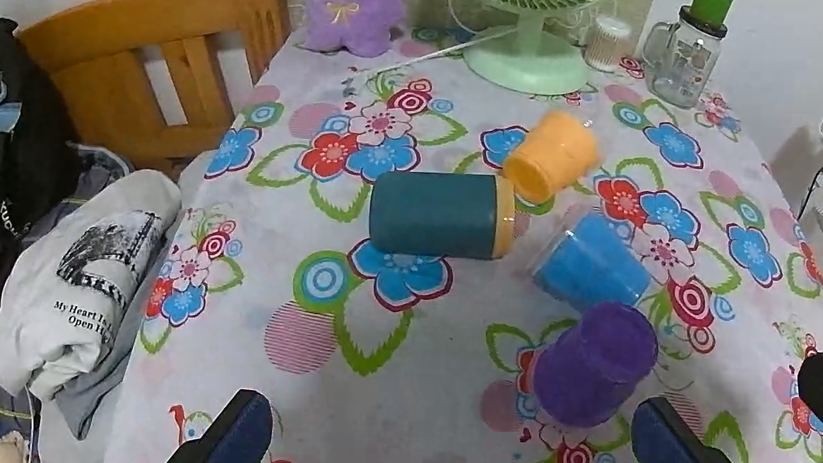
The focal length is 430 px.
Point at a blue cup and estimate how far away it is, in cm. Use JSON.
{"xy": [593, 261], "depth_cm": 30.0}
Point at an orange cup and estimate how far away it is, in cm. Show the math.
Position in the image: (551, 158)
Endpoints: (525, 134), (574, 183)
Size in pixels = √((574 - 525)² + (183 - 134)²) = 69 px
Physical size ≈ 6.4 cm
Depth = focal length × physical size / size in pixels = 430 × 6.4 / 69 = 39.9 cm
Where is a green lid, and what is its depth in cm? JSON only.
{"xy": [712, 3], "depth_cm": 41.7}
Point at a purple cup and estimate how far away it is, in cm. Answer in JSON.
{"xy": [593, 367], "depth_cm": 23.2}
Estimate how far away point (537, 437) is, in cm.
28.3
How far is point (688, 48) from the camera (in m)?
0.475
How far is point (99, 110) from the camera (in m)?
0.639
